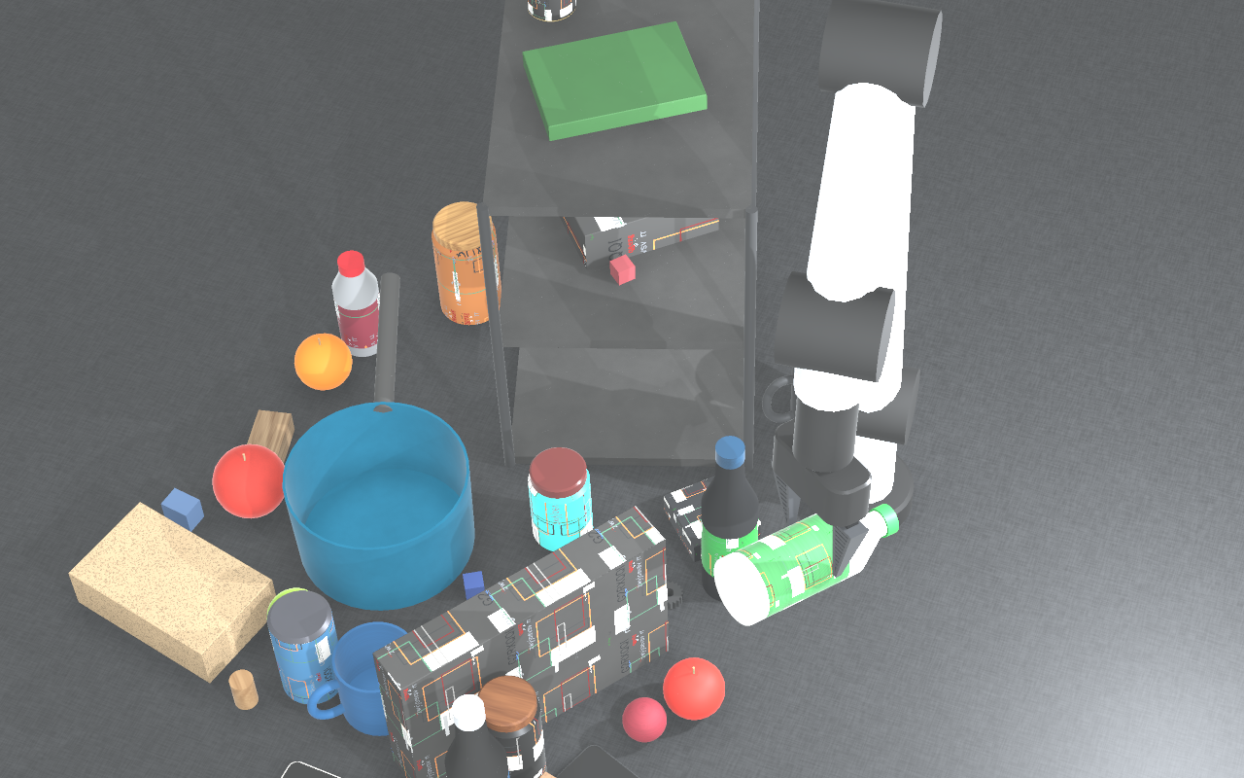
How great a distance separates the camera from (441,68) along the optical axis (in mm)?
3156

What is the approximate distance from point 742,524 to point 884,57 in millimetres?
645

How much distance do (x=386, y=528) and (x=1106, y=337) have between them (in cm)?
86.6

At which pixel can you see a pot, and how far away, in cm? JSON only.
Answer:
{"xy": [381, 493], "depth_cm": 270.7}

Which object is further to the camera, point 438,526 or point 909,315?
point 909,315

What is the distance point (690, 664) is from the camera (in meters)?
2.485

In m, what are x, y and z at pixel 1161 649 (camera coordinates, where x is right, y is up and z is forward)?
(0.568, -0.274, 2.547)

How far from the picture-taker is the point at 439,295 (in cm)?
285.9

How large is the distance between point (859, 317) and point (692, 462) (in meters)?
0.690

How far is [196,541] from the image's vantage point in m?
2.608

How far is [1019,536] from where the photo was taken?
2.647 metres

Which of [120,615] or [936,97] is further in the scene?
[936,97]

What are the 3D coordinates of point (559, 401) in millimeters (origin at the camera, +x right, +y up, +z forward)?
(-72, -14, 2773)

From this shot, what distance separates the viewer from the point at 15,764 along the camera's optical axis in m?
2.501

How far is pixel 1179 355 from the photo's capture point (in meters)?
2.805

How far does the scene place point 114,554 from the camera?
2.600 m

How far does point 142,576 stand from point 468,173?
72.5 cm

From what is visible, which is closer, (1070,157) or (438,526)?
(438,526)
